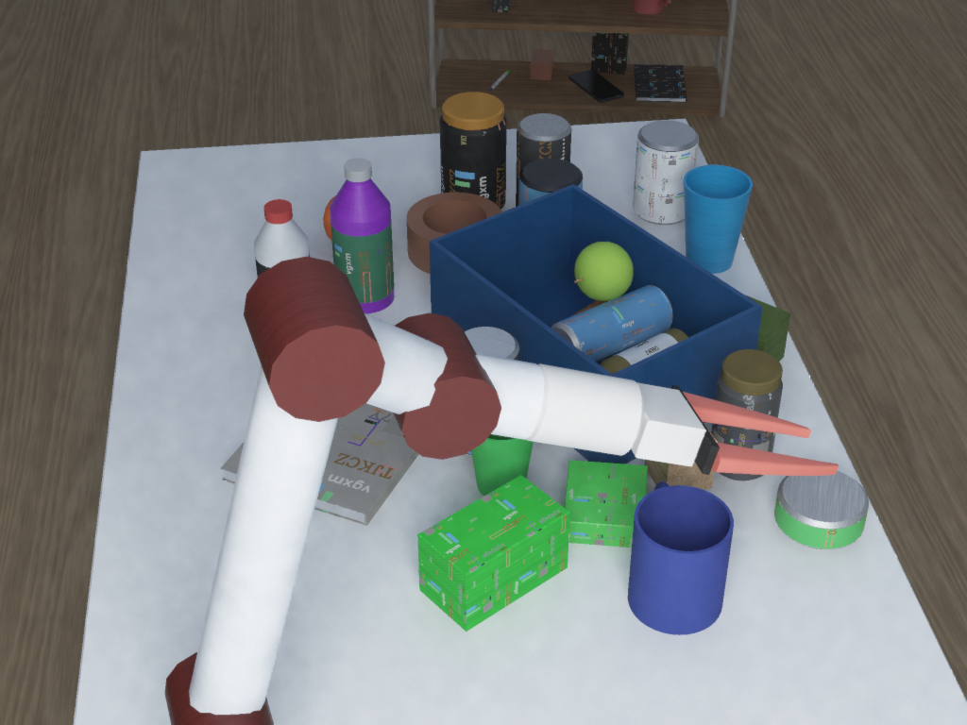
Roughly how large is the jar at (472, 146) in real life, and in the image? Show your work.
True size ~ 12.3 cm
Endpoints: (472, 192), (473, 91)
Apparent size = sqrt((473 - 472)**2 + (192 - 91)**2) = 101 px
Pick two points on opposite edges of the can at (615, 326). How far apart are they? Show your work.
True size ~ 5.2 cm
Endpoints: (605, 302), (624, 348)
Apparent size = sqrt((624 - 605)**2 + (348 - 302)**2) = 50 px
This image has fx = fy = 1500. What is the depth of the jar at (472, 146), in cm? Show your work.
Distance = focal length * true size / apparent size = 1500 * 12.3 / 101 = 182.7 cm
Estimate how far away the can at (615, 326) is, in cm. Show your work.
Distance = focal length * true size / apparent size = 1500 * 5.2 / 50 = 156.0 cm
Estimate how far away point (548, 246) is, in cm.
171.9
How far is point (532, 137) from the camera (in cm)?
178.7
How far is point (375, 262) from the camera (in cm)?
166.8
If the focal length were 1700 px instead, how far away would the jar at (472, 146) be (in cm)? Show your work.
Distance = focal length * true size / apparent size = 1700 * 12.3 / 101 = 207.0 cm
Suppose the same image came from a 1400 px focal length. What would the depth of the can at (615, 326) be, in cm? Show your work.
Distance = focal length * true size / apparent size = 1400 * 5.2 / 50 = 145.6 cm
